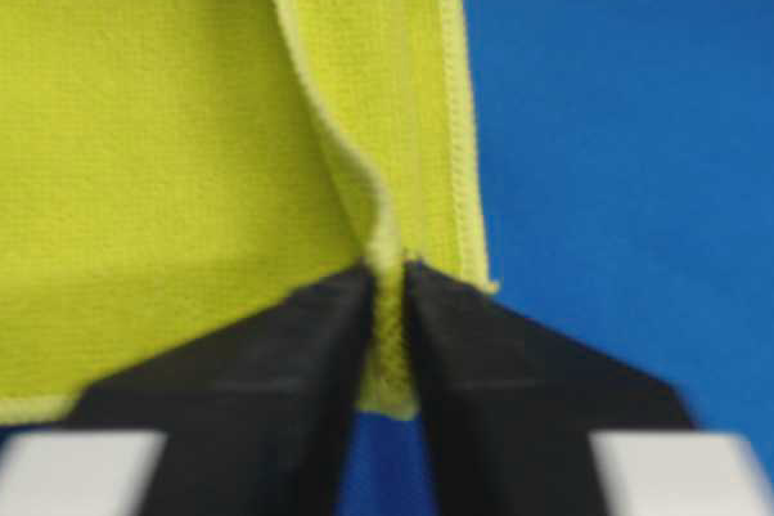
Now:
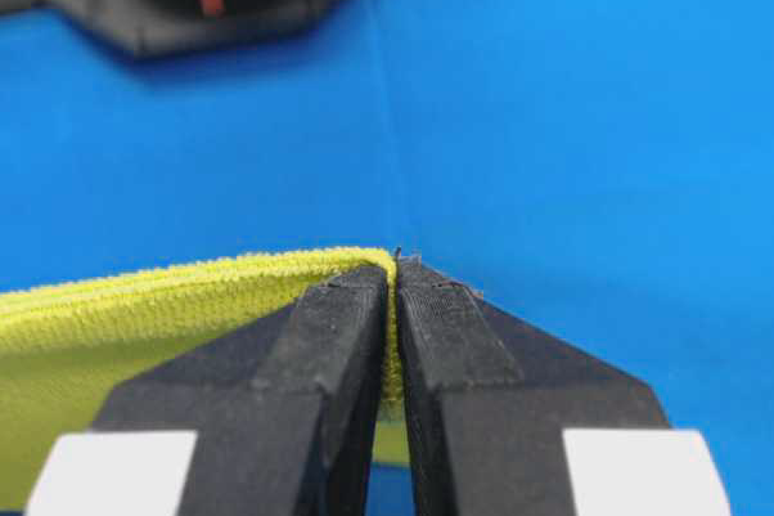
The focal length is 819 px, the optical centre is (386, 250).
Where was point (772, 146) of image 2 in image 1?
out of view
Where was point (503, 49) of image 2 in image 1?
out of view
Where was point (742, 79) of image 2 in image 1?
out of view
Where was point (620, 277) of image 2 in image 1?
out of view
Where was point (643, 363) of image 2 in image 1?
out of view
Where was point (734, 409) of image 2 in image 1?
out of view
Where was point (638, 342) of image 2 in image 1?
out of view
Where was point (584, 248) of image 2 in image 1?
out of view
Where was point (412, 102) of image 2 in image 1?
out of view
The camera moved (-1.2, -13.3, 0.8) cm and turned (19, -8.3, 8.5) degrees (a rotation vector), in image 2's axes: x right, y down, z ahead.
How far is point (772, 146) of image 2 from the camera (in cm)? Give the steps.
Match in image 1: out of view, so can't triangulate
Depth by eye ~ 25.8 cm
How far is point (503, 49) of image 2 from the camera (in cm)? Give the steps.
Match in image 1: out of view, so can't triangulate
Depth by eye ~ 28.8 cm
